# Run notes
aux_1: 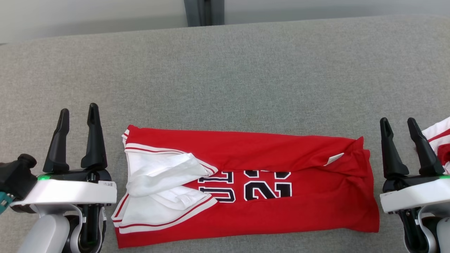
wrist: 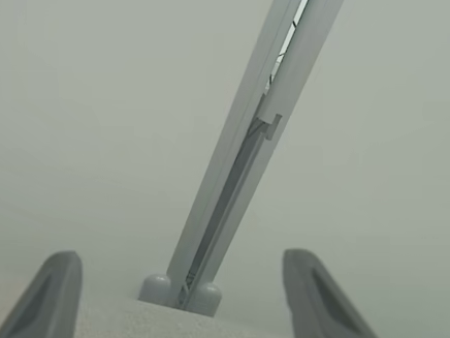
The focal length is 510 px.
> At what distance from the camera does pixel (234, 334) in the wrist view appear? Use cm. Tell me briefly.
Approximately 42.1 centimetres.
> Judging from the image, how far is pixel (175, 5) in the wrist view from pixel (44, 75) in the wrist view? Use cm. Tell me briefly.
~17.6 centimetres
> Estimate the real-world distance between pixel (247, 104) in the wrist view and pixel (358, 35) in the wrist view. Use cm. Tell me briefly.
roughly 15.7 centimetres
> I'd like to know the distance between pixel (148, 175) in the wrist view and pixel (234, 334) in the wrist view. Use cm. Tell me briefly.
Estimated: 30.0 centimetres.
